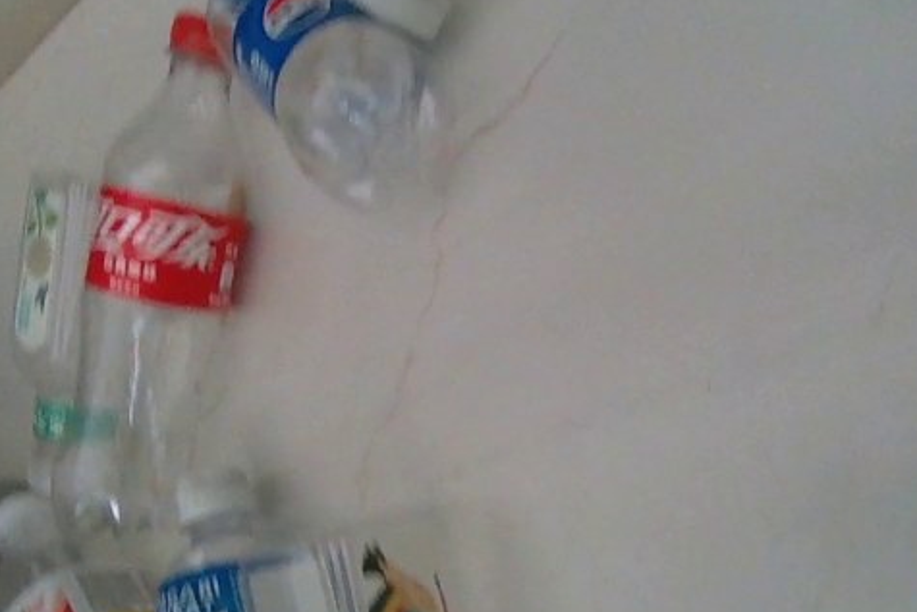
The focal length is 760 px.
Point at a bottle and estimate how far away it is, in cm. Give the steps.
Location: (340, 80)
Edges: (264, 103), (380, 23)
Apparent size = √((380 - 264)² + (103 - 23)²) = 141 px
Physical size ≈ 5.2 cm
Depth = focal length × physical size / apparent size = 760 × 5.2 / 141 = 28.0 cm
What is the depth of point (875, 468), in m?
0.218
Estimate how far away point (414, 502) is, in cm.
31.0
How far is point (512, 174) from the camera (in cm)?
28.9
